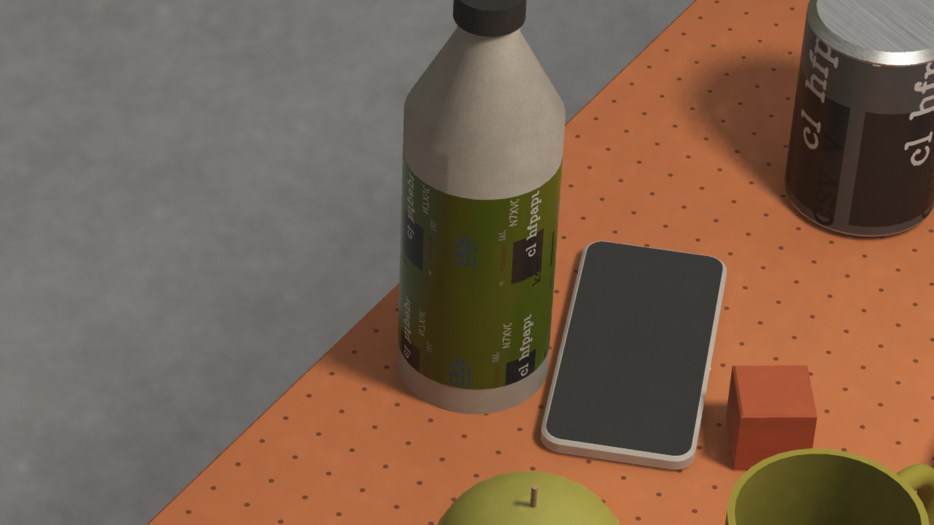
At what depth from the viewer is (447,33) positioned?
114.30 inches

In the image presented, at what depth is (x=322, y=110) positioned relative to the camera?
2.802 m

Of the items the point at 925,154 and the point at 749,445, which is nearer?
the point at 749,445

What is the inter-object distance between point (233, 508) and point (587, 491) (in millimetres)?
169

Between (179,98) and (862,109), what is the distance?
1523 millimetres

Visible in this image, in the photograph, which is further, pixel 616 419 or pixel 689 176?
pixel 689 176

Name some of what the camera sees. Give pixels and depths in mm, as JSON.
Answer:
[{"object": "bottle", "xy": [479, 216], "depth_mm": 1234}]

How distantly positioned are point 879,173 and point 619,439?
0.198 meters

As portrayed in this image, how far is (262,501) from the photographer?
126.2 centimetres

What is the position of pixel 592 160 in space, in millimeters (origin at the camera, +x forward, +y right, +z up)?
(1449, 62, 50)

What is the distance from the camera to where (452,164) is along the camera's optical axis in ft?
4.000

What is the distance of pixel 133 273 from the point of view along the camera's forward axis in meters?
2.611

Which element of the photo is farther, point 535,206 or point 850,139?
point 850,139

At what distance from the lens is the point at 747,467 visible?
1284 mm

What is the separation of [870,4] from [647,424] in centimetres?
23.2

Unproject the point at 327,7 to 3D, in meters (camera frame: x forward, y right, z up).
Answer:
(2.930, -0.139, 0.254)

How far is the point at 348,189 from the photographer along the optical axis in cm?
271.1

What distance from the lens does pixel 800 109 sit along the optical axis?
1.390 meters
